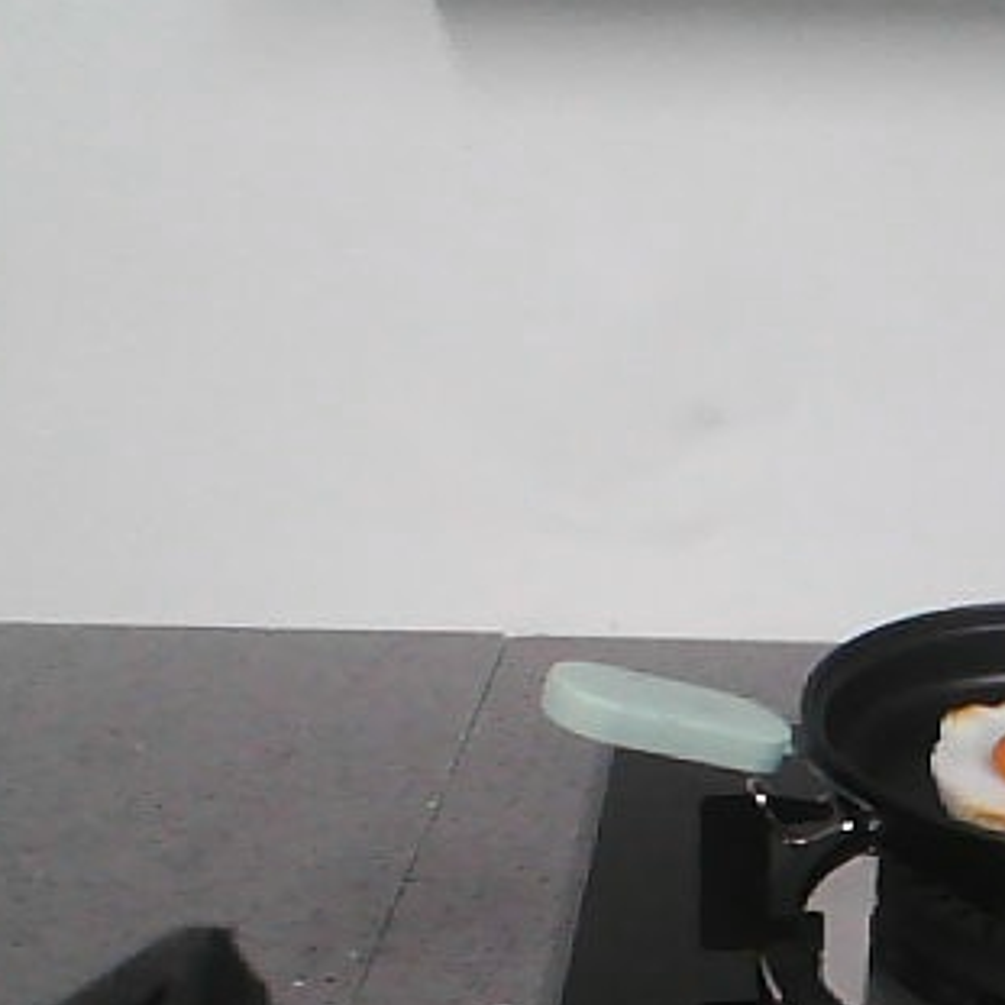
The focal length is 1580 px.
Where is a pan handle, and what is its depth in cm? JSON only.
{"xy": [625, 709], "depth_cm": 37.5}
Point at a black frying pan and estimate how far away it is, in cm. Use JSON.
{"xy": [877, 693], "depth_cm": 49.3}
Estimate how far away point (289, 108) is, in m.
0.64
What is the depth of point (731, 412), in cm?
69.6
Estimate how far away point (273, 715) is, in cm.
65.5
